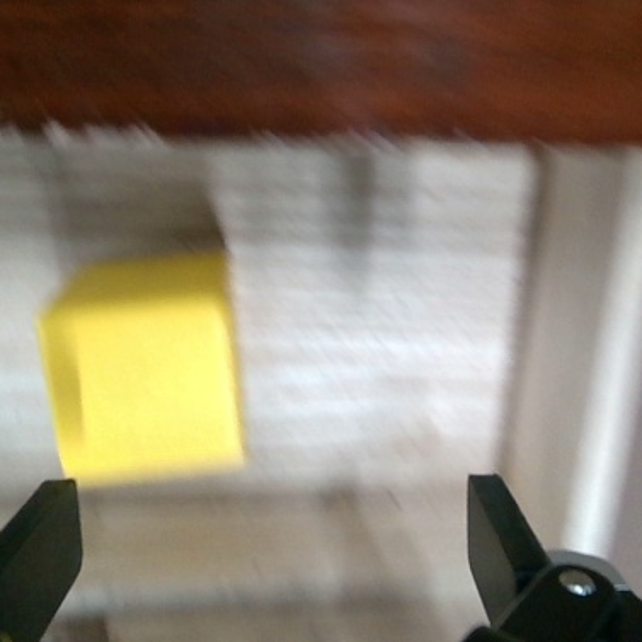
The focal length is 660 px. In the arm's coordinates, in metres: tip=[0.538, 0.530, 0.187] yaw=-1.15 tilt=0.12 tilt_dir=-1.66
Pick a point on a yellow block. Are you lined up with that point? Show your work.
Yellow block: at (137, 338)
Where the gripper would land: (259, 347)
Error right in the picture ≈ -0.036 m
Error up in the picture ≈ 0.030 m
Picture right, in the arm's axes = (cos(yaw), sin(yaw)) = (cos(-1.15), sin(-1.15)) = (0.408, -0.913)
Picture up, in the arm's axes = (-sin(yaw), cos(yaw)) = (0.913, 0.408)
Move = error right × picture right + error up × picture up = -0.036 × (0.408, -0.913) + 0.030 × (0.913, 0.408) = (0.013, 0.045) m
New position = tip + move = (0.538, 0.530) + (0.013, 0.045) = (0.551, 0.575) m
Distance to move = √(0.013² + 0.045²) = 0.047 m
Lined up (within 0.02 m)? 0.047 ≥ 0.02, so no
